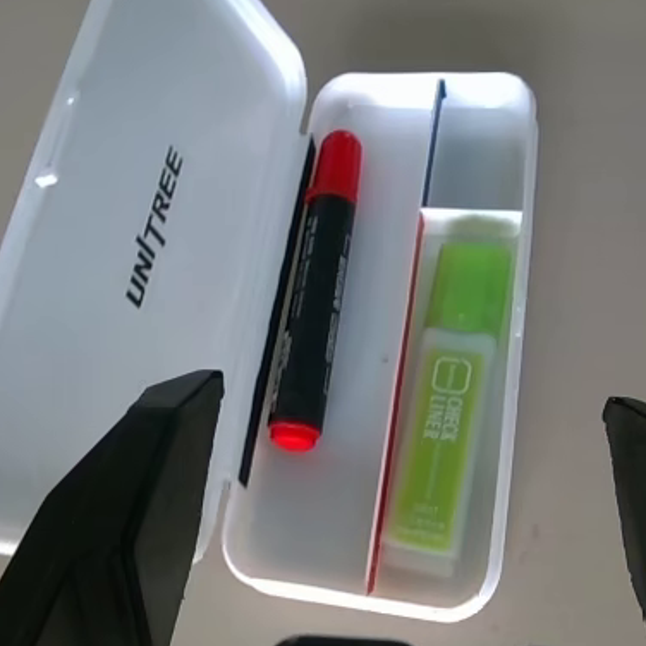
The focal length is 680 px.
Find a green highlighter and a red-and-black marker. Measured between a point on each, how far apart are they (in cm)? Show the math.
Green highlighter: pixel (468, 301), depth ≈ 22.8 cm
Red-and-black marker: pixel (304, 354), depth ≈ 23.1 cm
Difference in the image plane ≈ 5.8 cm
Depth difference = 23.1 - 22.8 = 0.3 cm
Distance = √(difference in the image plane² + depth difference²) = √(5.8² + 0.3²) = 5.8 cm
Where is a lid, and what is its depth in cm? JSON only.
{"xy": [136, 272], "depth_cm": 20.2}
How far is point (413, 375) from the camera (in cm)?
22.5
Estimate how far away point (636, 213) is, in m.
0.244
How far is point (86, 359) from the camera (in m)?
0.184
